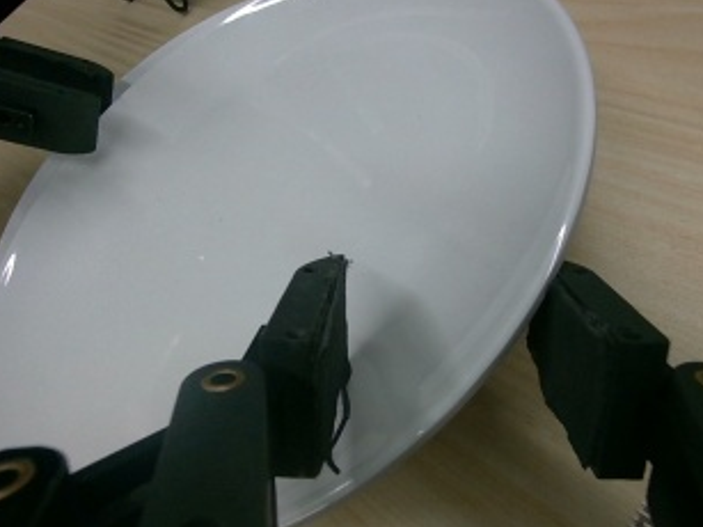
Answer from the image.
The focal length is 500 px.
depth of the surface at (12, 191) 10.6 in, roughly.
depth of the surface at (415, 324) 3.9 in, roughly.
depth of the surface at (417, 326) 3.9 in, roughly.
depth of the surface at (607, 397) 2.6 in, roughly.
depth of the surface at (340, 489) 3.2 in, roughly.
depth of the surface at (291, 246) 6.1 in, roughly.
